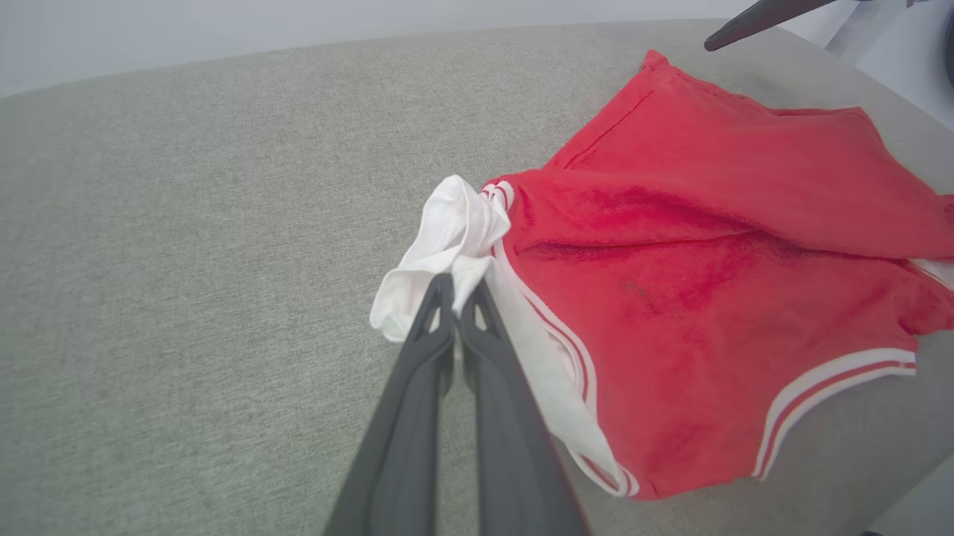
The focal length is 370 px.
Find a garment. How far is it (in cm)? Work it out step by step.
Location: (724, 250)
Endpoints: (609, 102), (816, 404)
Apparent span = √((816 − 609)² + (404 − 102)²) = 366 px
Physical span ≈ 24.1 cm
Distance from the camera = focal length × physical span ÷ apparent span = 370 × 24.1 ÷ 366 = 24.4 cm
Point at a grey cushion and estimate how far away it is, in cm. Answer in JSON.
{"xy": [217, 183], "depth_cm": 22.4}
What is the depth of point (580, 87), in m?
0.32
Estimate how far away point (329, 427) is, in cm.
15.7
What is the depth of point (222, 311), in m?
0.18
